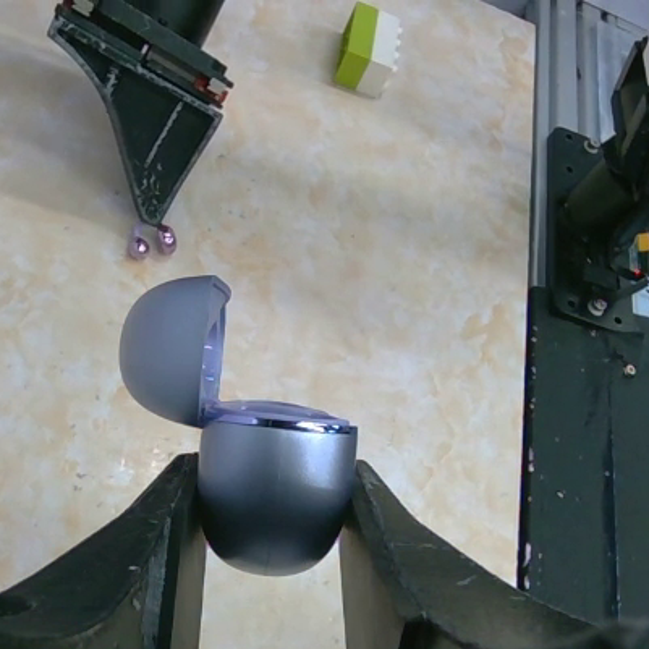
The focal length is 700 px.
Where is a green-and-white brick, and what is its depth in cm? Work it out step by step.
Position in the image: (366, 68)
Endpoints: (341, 44), (397, 55)
Apparent size = sqrt((397 - 341)**2 + (55 - 44)**2) = 57 px
True size ~ 4.5 cm
Depth = focal length * true size / apparent size = 700 * 4.5 / 57 = 55.3 cm
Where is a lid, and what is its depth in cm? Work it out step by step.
Position in the image: (175, 319)
Endpoints: (163, 416), (180, 279)
Apparent size = sqrt((180 - 163)**2 + (416 - 279)**2) = 138 px
True size ~ 2.4 cm
Depth = focal length * true size / apparent size = 700 * 2.4 / 138 = 12.2 cm
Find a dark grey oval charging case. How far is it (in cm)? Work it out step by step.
Position in the image: (275, 460)
Endpoints: (173, 280), (321, 557)
Apparent size = sqrt((321 - 173)**2 + (557 - 280)**2) = 314 px
True size ~ 5.4 cm
Depth = focal length * true size / apparent size = 700 * 5.4 / 314 = 12.0 cm
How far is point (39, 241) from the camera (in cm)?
42.5
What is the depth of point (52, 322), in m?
0.41
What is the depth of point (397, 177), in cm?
53.8
